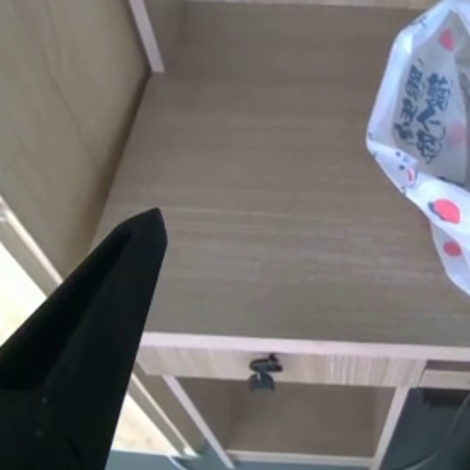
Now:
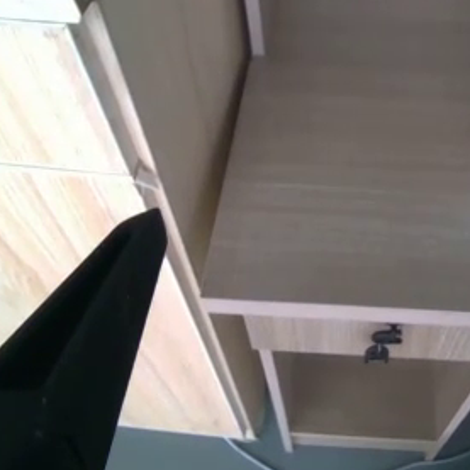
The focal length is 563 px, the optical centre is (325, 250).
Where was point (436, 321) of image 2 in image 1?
[315, 350]
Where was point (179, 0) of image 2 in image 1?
[26, 24]
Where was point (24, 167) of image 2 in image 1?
out of view
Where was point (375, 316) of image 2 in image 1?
[252, 346]
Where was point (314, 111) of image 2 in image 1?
[208, 130]
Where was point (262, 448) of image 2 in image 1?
[204, 465]
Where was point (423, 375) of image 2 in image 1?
[364, 390]
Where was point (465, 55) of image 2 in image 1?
[371, 70]
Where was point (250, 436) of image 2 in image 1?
[190, 453]
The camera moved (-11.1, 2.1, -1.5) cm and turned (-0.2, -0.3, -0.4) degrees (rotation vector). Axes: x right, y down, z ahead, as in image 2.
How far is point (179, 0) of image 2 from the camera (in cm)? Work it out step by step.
In image 1: (26, 24)
Lens distortion: small
Without the rotation = (26, 24) rotated by (0.2, 0.3, 0.4) degrees = (31, 20)
Shift in x = 31 - 179 = -148 px
Pixels from centre = 31 - 325 = -294 px
Depth = (focal length * move right - pixels from centre * move ahead) / shift = (563 * (-11.1) - (-294) * (-1.5)) / (-148) = (-6249.3 - 441) / (-148) = -6690.3 / (-148) = 45.2 cm
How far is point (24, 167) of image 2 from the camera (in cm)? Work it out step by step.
In image 1: out of view, so can't triangulate
Estimated depth: about 42.7 cm
